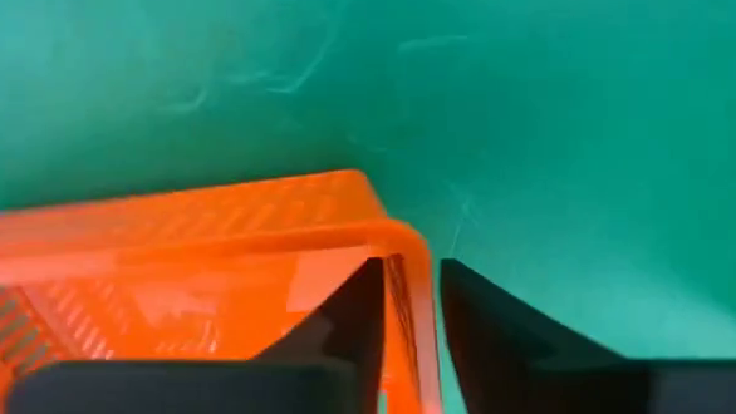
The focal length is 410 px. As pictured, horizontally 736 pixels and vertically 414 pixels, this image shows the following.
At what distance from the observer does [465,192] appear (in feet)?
0.428

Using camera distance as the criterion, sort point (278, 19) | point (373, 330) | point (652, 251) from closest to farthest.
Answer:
point (373, 330), point (278, 19), point (652, 251)

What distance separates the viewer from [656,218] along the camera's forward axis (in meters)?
0.138

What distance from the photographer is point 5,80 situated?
0.111 meters

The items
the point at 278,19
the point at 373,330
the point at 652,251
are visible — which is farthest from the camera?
the point at 652,251

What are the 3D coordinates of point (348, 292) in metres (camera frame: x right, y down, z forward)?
(-0.004, 0.017, 0.081)

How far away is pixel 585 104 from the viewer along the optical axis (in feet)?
0.386

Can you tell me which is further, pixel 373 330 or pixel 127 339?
pixel 127 339

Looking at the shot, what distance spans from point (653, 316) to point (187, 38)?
0.625 feet

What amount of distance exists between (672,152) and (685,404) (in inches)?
4.66

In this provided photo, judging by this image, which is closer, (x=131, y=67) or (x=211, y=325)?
(x=131, y=67)

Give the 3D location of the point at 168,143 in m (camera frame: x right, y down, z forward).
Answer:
(-0.059, -0.019, 0.121)

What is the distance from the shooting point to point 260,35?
108 millimetres

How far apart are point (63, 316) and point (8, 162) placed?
0.189 feet

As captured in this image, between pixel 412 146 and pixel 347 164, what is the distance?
21 mm

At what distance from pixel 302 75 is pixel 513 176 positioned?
0.071 m

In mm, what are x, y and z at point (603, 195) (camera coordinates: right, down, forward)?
(77, -4, 133)

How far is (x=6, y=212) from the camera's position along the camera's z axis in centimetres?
12.7

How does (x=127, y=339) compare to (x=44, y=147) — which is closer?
(x=44, y=147)

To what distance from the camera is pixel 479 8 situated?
0.347 feet

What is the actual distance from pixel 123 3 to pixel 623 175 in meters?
0.153

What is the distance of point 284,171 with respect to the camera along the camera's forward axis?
0.125 m

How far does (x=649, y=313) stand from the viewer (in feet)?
0.517
